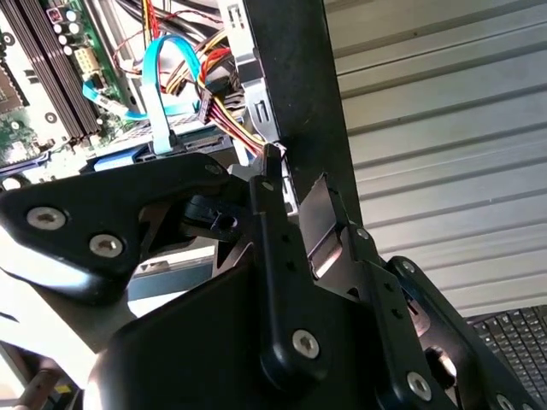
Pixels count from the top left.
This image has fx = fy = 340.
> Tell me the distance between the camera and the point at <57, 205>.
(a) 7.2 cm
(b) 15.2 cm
(a) 7.2 cm
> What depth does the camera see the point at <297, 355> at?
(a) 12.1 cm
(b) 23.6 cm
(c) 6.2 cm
(c) 6.2 cm
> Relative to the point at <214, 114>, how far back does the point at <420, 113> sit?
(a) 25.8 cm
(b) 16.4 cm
(b) 16.4 cm
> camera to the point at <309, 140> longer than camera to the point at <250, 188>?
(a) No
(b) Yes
(b) Yes
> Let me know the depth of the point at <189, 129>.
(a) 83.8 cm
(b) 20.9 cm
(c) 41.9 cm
(b) 20.9 cm
